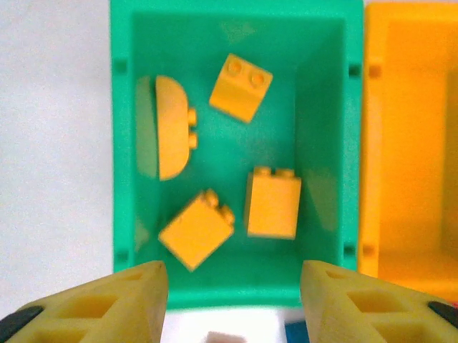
- the yellow brick at <242, 85> horizontal offset from tool tip: Right by 0.6 cm
- the small square yellow-orange plastic brick at <273, 194> lateral offset from jaws: Right by 2.6 cm
- the small square yellow-orange plastic brick at <273, 194> z distance from camera: 18.2 cm
